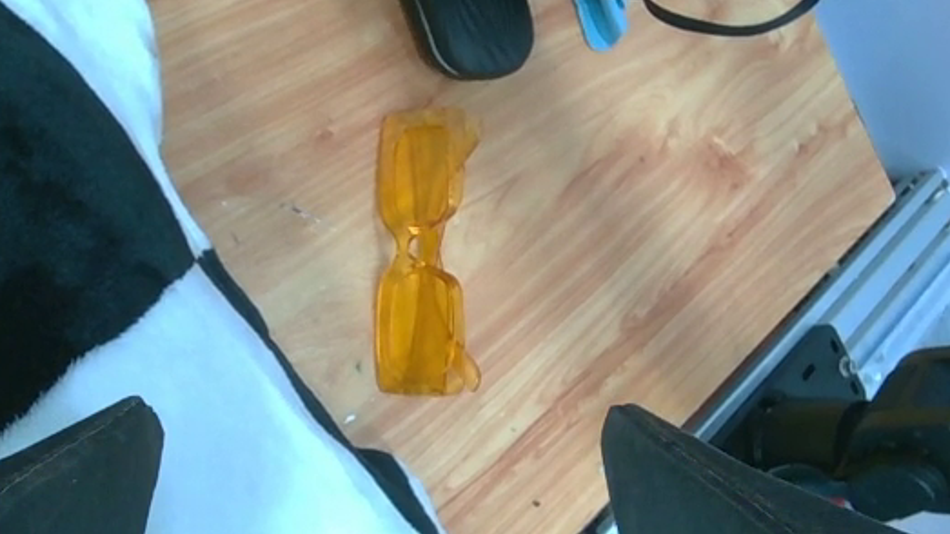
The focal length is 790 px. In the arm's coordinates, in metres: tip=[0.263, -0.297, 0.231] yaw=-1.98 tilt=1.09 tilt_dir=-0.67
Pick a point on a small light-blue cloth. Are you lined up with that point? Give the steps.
Small light-blue cloth: pixel (603, 19)
Going straight down, the gripper lands at: (258, 414)
Offset right in the picture ≈ 0.247 m
Offset up in the picture ≈ 0.248 m
Picture right, in the arm's axes = (cos(yaw), sin(yaw)) = (cos(-1.98), sin(-1.98)) = (-0.398, -0.917)
Picture up, in the arm's axes = (-sin(yaw), cos(yaw)) = (0.917, -0.398)
Move = offset right × picture right + offset up × picture up = 0.247 × (-0.398, -0.917) + 0.248 × (0.917, -0.398) = (0.129, -0.325) m
Target = tip + move = (0.263, -0.297) + (0.129, -0.325) = (0.392, -0.622) m
Length of the move = √(0.129² + (-0.325)²) = 0.350 m
Lined up (within 0.02 m)? 0.350 ≥ 0.02, so no
